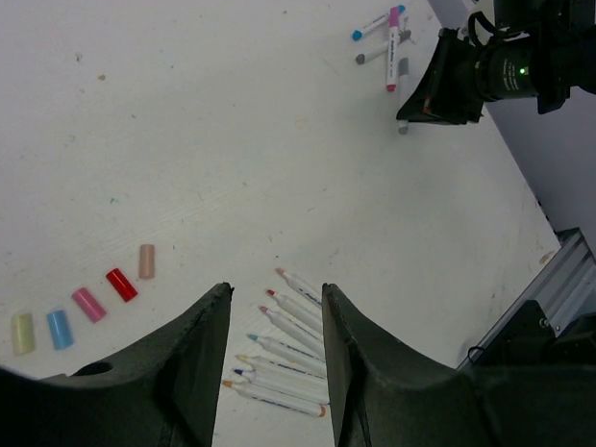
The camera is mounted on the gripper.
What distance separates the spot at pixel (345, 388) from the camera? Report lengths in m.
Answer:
Estimated at 0.079 m.
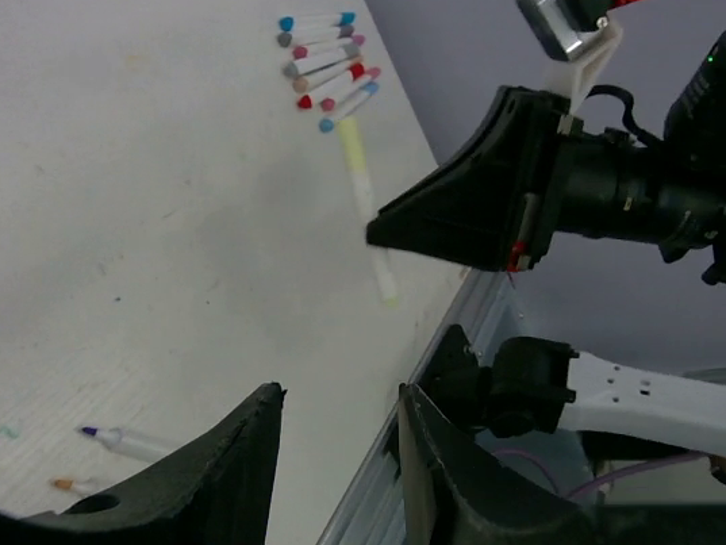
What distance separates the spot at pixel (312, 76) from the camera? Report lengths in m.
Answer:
Estimated at 0.513 m.
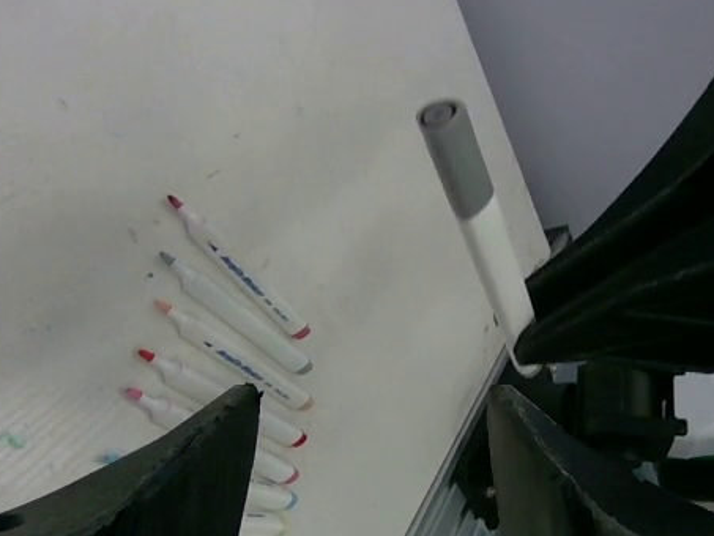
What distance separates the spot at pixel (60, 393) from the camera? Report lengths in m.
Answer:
Estimated at 0.266 m.
